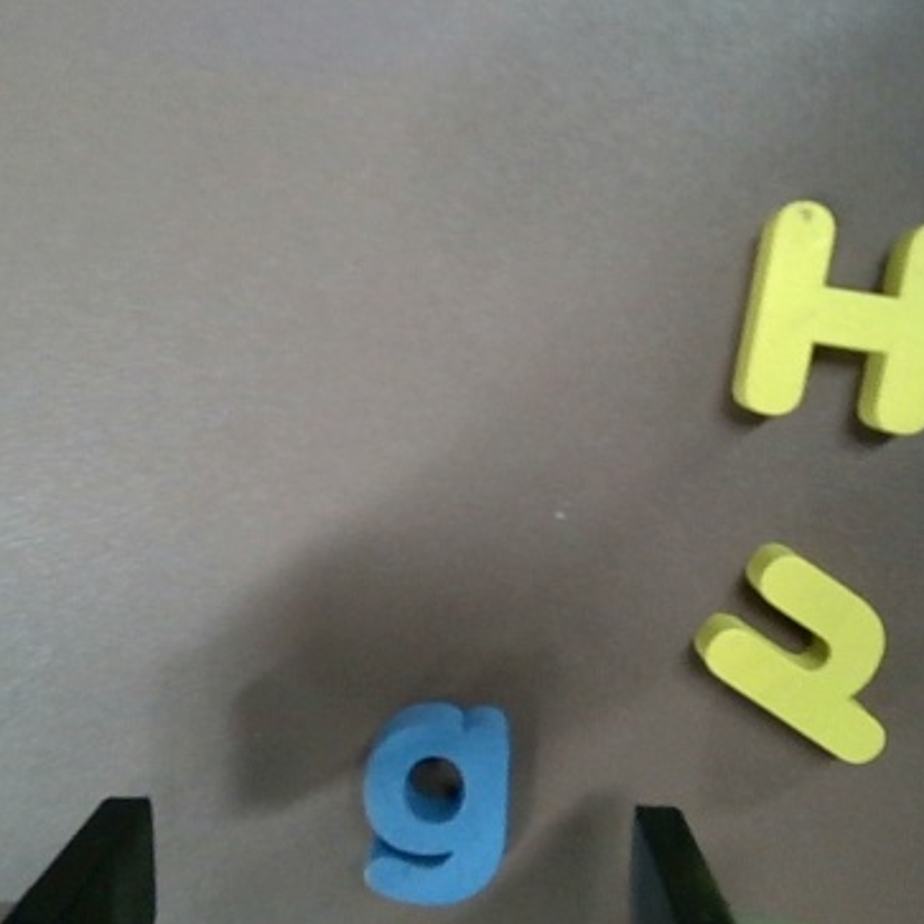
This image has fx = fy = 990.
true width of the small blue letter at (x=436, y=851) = 2.3 cm
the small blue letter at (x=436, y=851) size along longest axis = 3.4 cm
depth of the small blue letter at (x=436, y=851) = 16.3 cm
